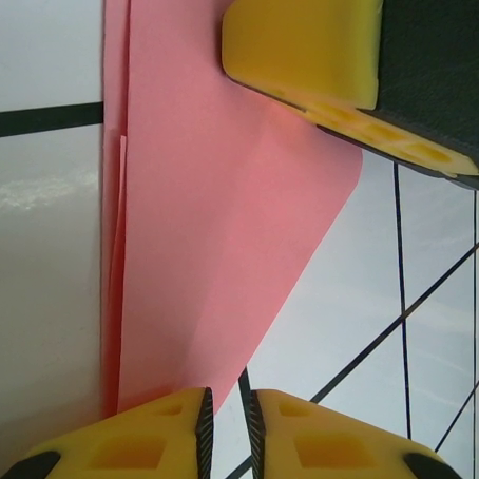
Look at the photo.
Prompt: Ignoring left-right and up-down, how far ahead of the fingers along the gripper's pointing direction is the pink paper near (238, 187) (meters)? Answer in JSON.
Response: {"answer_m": 0.036}

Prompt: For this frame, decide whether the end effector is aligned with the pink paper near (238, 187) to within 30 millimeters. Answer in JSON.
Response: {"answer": false}

